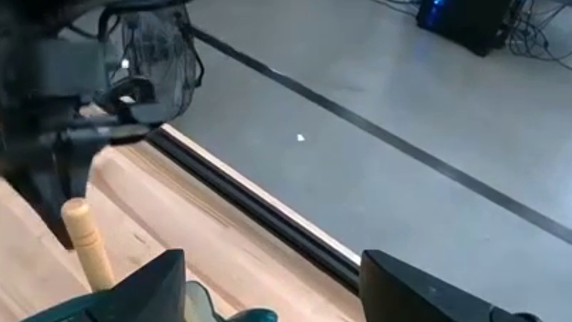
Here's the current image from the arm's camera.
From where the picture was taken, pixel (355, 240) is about 1.63 m away.
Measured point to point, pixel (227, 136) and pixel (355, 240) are 0.70 m apart.
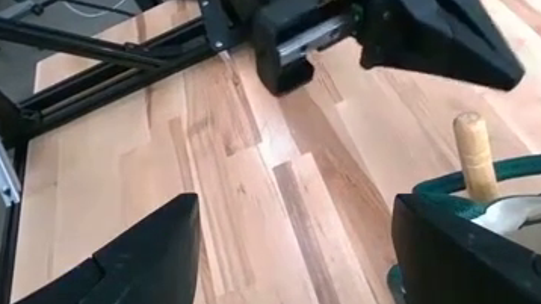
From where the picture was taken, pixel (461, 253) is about 0.08 m away.
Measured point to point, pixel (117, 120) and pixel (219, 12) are 0.20 m apart.
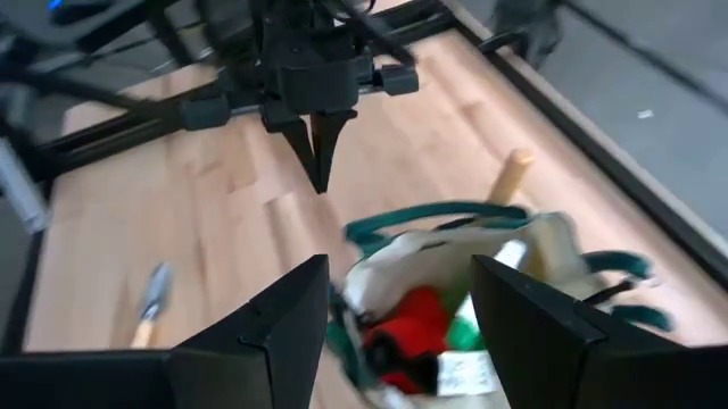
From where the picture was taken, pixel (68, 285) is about 0.48 m away.
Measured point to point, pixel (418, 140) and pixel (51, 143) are 0.61 m apart.
